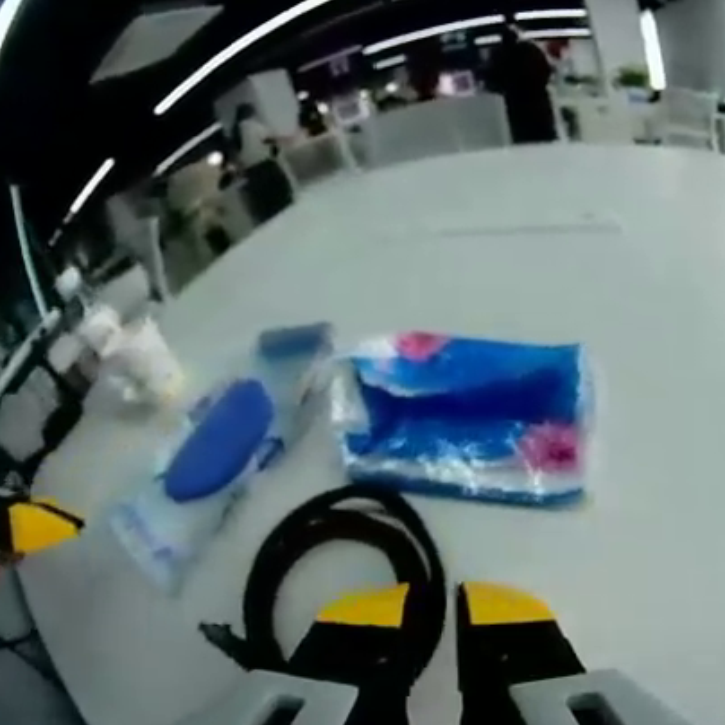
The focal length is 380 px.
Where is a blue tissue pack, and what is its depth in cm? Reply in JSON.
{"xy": [436, 413], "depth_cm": 19.8}
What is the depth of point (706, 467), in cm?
14.6
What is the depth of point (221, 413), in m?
0.262
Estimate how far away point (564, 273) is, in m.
0.286
